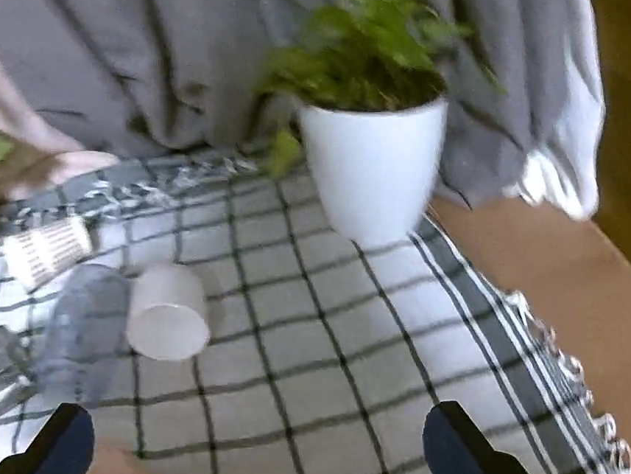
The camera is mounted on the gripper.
For grasp planning, which is the physically smaller object: the white plant pot near (375, 164) or the white cup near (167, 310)? -> the white cup
Image question: is the white cup up or down from the white plant pot near (375, 164)? -> down
in this photo, which way does the white cup have to slide to end up at the white plant pot near (375, 164): right or left? -> right
